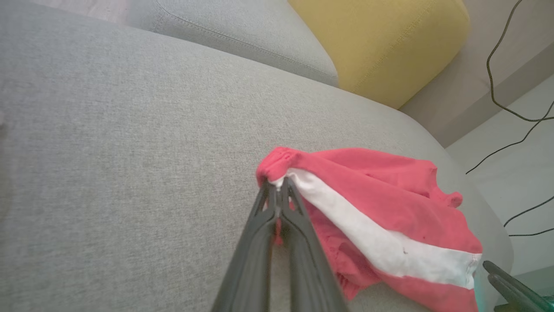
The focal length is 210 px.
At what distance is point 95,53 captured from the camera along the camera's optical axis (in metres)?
0.190

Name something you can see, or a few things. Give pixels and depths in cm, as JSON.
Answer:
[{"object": "yellow cushion", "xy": [381, 43], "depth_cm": 61.3}]

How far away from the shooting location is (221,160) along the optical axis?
17.9 cm

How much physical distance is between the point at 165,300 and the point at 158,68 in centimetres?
20.5

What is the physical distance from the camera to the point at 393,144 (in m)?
0.377

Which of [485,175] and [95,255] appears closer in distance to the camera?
[95,255]

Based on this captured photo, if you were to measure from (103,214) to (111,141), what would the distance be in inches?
2.11

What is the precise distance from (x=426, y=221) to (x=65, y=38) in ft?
1.262

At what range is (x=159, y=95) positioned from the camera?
0.194 meters

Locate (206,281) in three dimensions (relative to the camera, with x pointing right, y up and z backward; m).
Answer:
(-0.040, -0.077, -0.124)

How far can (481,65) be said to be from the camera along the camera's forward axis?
2.094 ft

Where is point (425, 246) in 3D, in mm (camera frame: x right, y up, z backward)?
(139, -90, -191)

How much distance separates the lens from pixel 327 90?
15.51 inches

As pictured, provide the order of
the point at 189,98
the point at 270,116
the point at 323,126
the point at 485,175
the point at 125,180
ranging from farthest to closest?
the point at 485,175
the point at 323,126
the point at 270,116
the point at 189,98
the point at 125,180

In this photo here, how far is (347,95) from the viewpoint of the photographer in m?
0.430

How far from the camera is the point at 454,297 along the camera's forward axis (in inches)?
7.88

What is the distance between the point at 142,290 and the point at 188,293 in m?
0.023

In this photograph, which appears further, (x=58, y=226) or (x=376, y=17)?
(x=376, y=17)
